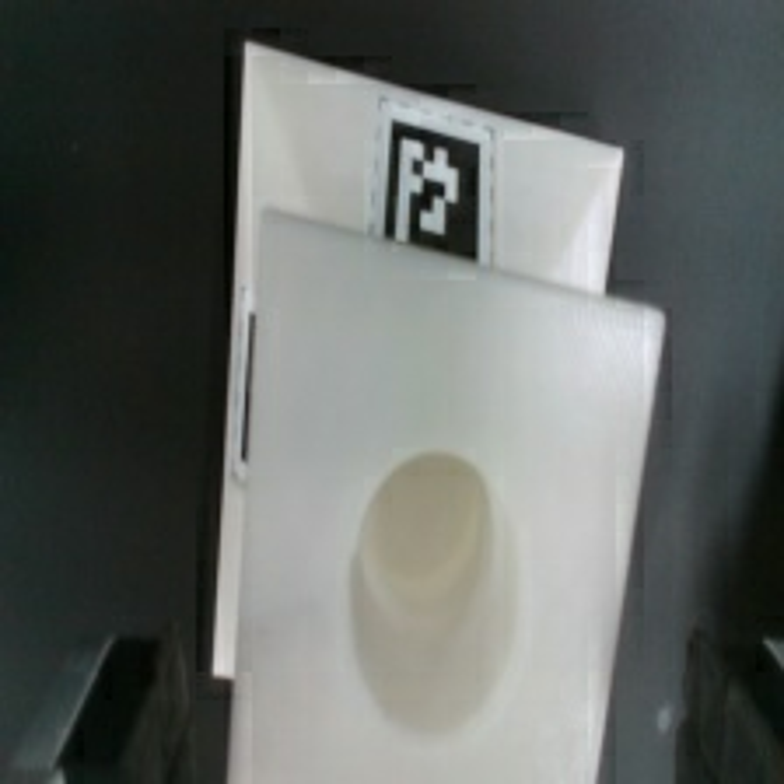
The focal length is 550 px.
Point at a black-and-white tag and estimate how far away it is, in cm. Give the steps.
Location: (435, 173)
Edges: (376, 183), (491, 183)
Apparent size = 491 - 376 = 115 px
Real size ≈ 2.5 cm
Distance from the camera = focal length · real size / apparent size = 550 · 2.5 / 115 = 12.0 cm
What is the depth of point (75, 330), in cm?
13.7
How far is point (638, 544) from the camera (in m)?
0.15
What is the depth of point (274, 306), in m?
0.07
